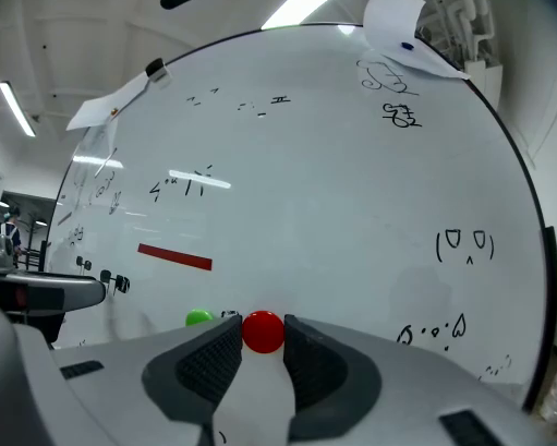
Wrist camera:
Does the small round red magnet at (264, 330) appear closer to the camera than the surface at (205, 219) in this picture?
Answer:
yes
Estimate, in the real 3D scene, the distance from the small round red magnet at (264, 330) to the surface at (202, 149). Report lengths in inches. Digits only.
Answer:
7.8
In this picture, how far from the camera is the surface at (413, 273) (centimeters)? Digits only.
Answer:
11.1
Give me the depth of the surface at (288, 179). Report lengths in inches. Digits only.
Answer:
5.9
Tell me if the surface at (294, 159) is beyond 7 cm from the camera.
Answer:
yes
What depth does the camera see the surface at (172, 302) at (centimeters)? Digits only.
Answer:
13.0
